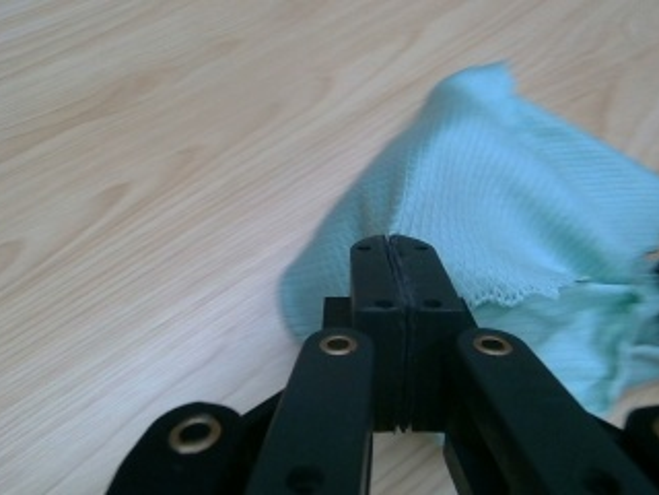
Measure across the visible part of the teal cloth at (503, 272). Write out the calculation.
Actual size ≈ 13.5 cm
Edges: (362, 173), (654, 378)
Size in pixels = √((654 − 362)² + (378 − 173)²) = 357 px
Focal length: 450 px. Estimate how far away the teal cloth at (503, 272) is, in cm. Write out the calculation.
Distance = focal length × actual size / size in pixels = 450 × 13.5 / 357 = 17.0 cm
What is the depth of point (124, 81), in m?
0.24
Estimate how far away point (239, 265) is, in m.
0.19
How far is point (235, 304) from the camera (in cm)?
17.7
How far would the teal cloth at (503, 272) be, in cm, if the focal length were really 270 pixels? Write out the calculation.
Distance = focal length × actual size / size in pixels = 270 × 13.5 / 357 = 10.2 cm
